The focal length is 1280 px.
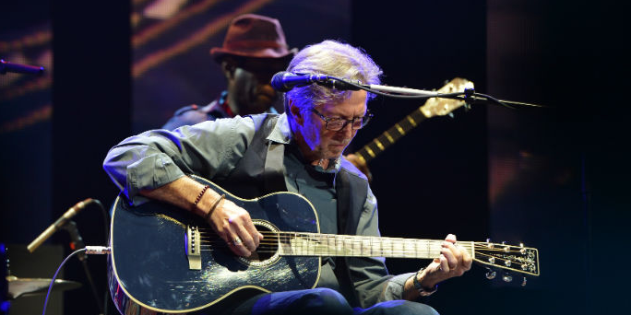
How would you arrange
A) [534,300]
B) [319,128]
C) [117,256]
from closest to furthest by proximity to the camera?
[117,256]
[319,128]
[534,300]

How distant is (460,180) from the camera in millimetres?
9093

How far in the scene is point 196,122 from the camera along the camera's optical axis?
816 cm

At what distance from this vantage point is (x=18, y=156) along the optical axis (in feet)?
27.9

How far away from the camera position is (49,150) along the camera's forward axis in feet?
28.4

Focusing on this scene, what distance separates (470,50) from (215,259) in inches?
190

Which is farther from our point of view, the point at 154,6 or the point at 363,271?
the point at 154,6

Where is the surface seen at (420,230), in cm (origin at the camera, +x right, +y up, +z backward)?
(75, -53, -918)

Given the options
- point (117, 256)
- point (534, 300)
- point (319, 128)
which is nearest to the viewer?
point (117, 256)

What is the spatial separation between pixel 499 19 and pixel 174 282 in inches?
207

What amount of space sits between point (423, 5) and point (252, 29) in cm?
130

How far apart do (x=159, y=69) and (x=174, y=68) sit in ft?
0.46

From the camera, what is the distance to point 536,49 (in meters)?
9.01

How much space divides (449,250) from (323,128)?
712 millimetres

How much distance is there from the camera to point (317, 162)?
5551mm

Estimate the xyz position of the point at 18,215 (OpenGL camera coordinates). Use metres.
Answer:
(-1.98, -0.39, -8.52)

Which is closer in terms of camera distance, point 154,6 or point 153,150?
point 153,150

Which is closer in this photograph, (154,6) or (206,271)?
(206,271)

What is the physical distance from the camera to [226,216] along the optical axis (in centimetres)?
465

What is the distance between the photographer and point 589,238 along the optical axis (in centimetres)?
747

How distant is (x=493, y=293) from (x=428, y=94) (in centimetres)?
436

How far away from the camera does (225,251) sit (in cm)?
471

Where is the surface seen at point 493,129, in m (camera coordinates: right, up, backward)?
(1.26, 0.20, -9.09)
